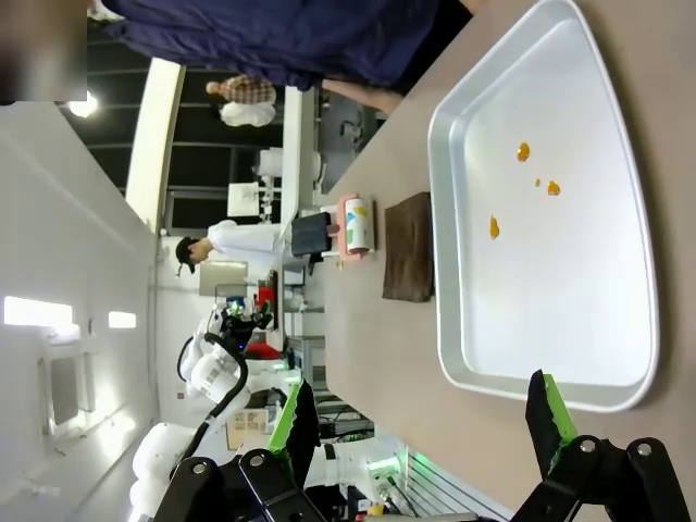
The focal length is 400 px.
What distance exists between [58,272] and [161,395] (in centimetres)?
326.5

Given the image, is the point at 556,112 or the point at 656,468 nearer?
the point at 656,468

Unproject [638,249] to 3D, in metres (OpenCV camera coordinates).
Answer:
(0.215, -0.017, 0.230)

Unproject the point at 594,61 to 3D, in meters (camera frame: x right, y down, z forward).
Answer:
(0.213, -0.178, 0.252)

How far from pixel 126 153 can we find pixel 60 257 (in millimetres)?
3112

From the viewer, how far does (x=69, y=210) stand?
8.592 ft

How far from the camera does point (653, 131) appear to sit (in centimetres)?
20.8

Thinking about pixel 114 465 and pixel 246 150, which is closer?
pixel 114 465

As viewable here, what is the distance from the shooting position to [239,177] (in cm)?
598.1

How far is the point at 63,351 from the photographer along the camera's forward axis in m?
2.505

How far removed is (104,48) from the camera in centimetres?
458.6

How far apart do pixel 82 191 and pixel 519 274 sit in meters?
3.525

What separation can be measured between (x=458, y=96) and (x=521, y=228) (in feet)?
0.628

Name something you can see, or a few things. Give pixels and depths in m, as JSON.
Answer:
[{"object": "metal tray", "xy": [576, 295], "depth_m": 0.292}]

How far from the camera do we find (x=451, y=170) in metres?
0.495

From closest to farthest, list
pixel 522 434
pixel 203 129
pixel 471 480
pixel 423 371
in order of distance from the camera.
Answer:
pixel 522 434 → pixel 471 480 → pixel 423 371 → pixel 203 129

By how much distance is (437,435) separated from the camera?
513 millimetres

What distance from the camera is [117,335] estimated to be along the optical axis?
380.1cm
